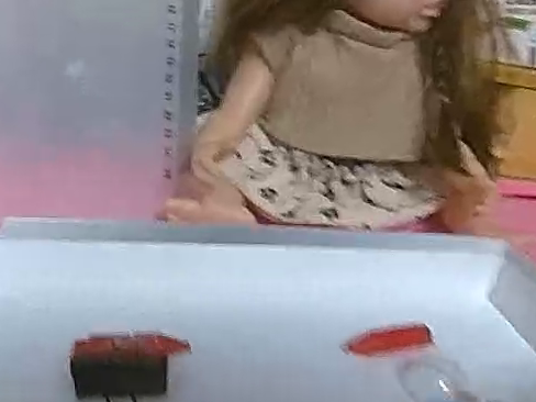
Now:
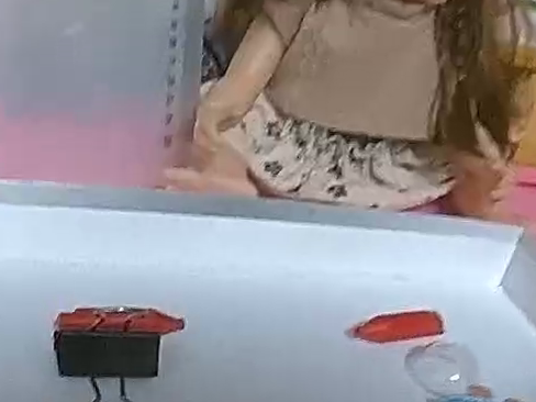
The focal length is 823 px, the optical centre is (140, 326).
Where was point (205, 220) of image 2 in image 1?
[206, 248]
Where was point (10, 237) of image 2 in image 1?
[25, 271]
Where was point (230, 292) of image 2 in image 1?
[232, 315]
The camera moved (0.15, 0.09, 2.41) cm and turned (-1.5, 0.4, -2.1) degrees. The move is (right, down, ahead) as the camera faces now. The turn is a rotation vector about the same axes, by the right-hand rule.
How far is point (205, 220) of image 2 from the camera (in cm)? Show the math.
Match in image 1: (206, 248)
Lens distortion: small
Corrected for the turn = (206, 248) rotated by (1.5, -0.4, 2.1) degrees = (204, 229)
Disparity in y = 229 − 220 = 9 px, too small to triangulate
Depth by eye ≈ 33.6 cm
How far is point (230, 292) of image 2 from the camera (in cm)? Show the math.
Match in image 1: (232, 315)
Lens distortion: small
Corrected for the turn = (232, 315) rotated by (1.5, -0.4, 2.1) degrees = (227, 297)
Disparity in y = 297 − 292 = 5 px, too small to triangulate
Depth by eye ≈ 32.8 cm
